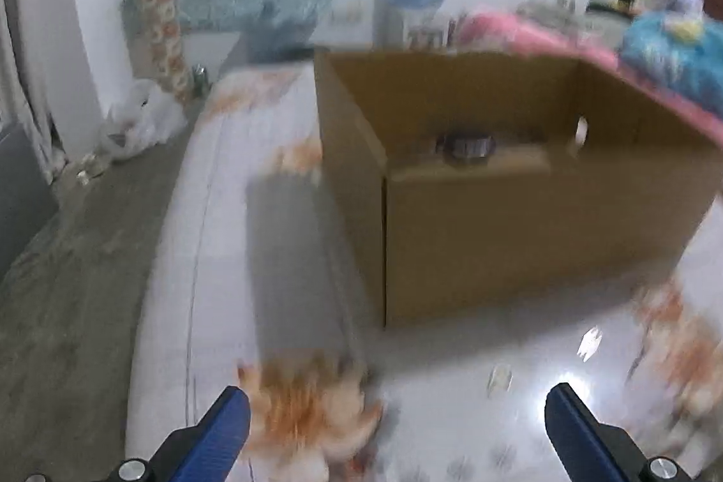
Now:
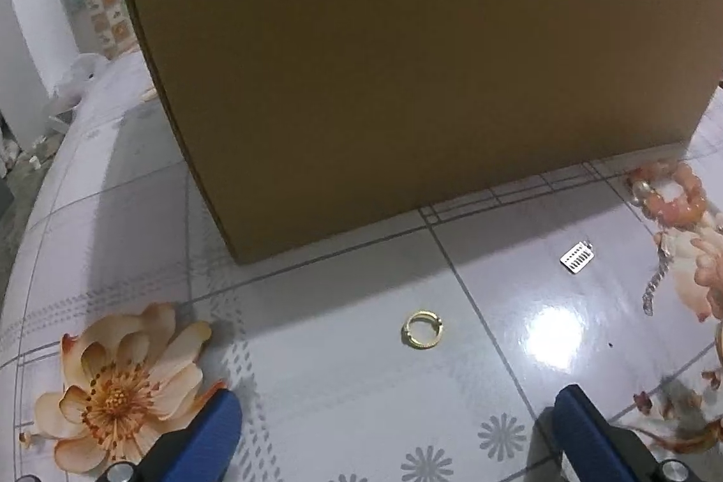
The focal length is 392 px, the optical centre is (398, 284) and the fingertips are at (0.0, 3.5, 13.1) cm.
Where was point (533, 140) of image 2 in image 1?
[572, 266]
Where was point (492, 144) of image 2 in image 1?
[548, 269]
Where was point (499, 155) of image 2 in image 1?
[550, 274]
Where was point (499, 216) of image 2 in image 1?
[546, 311]
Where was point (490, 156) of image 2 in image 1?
[545, 275]
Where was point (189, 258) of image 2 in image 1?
[343, 321]
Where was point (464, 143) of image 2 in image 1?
[532, 269]
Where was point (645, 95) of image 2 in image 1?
[648, 234]
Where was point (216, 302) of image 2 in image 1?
[367, 353]
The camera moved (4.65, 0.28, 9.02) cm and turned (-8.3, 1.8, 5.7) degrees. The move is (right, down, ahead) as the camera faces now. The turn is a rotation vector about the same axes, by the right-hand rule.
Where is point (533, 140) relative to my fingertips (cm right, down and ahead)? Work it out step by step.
Same point in image 1: (572, 266)
Lens distortion: too large to triangulate
Estimated depth ≈ 15.1 cm
Right of the camera ≈ 5.7 cm
Down from the camera ≈ -6.1 cm
From the fingertips = (right, down, depth) − fingertips = (5.7, -6.1, 15.1) − (0.0, 3.5, 13.1) = (5.7, -9.6, 2.0) cm
If I closed now, would that point be between the fingertips? no
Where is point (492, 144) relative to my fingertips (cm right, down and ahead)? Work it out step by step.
Same point in image 1: (548, 269)
Lens distortion: too large to triangulate
Estimated depth ≈ 14.5 cm
Right of the camera ≈ 3.7 cm
Down from the camera ≈ -5.5 cm
From the fingertips = (right, down, depth) − fingertips = (3.7, -5.5, 14.5) − (0.0, 3.5, 13.1) = (3.7, -9.0, 1.4) cm
If I closed now, would that point be between the fingertips? no
